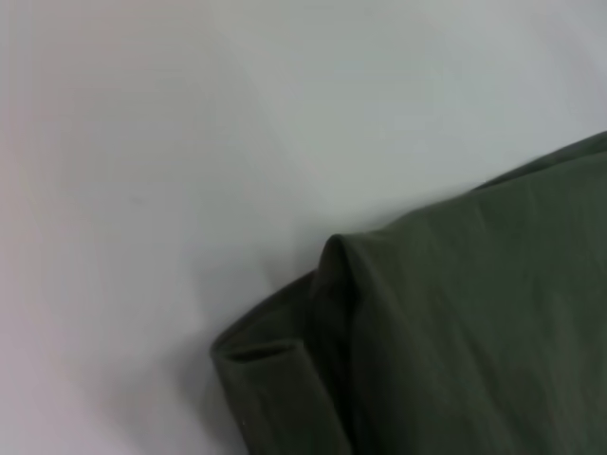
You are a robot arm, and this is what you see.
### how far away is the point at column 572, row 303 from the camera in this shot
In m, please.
0.310 m.

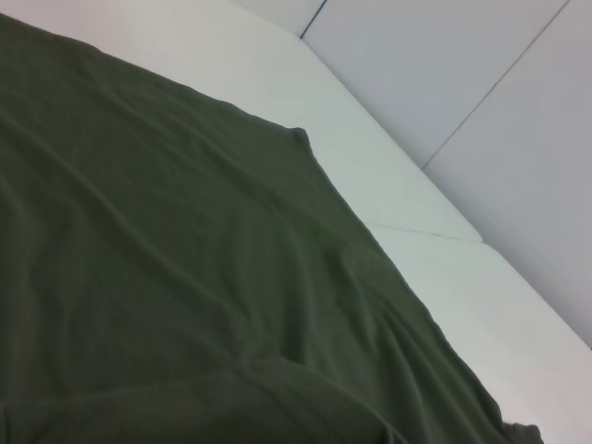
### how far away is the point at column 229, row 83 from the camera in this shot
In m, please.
0.739 m.

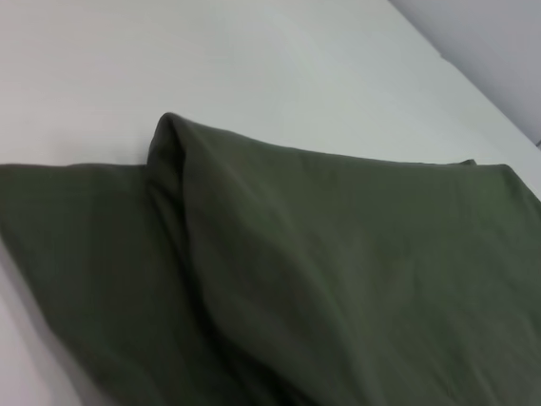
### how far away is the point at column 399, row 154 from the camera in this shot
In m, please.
0.557 m.

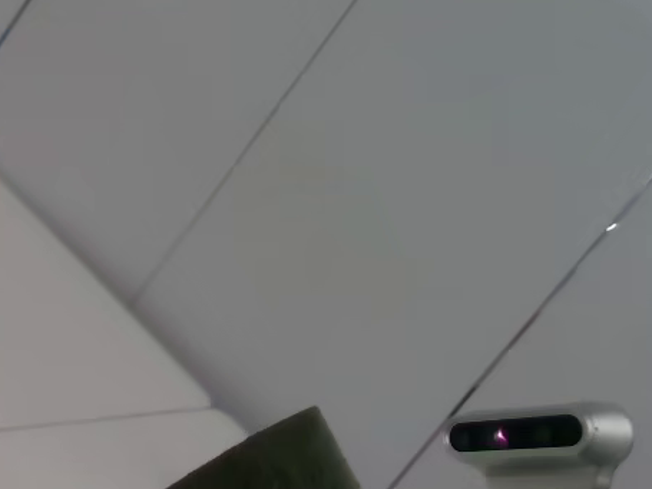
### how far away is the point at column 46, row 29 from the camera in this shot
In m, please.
1.188 m.

